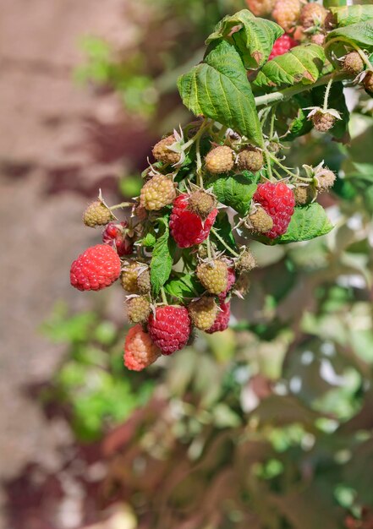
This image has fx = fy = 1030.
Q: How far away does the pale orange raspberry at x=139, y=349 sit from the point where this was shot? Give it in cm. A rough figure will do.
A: Roughly 46 cm.
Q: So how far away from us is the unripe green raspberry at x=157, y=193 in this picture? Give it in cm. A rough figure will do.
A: The unripe green raspberry at x=157, y=193 sits about 42 cm away.
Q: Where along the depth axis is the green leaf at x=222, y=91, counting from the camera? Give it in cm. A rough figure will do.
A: Roughly 42 cm from the viewpoint.
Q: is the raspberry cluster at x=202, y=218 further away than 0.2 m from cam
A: yes
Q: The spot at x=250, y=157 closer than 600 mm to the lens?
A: yes
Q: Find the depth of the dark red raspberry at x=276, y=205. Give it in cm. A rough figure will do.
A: Maybe 43 cm.
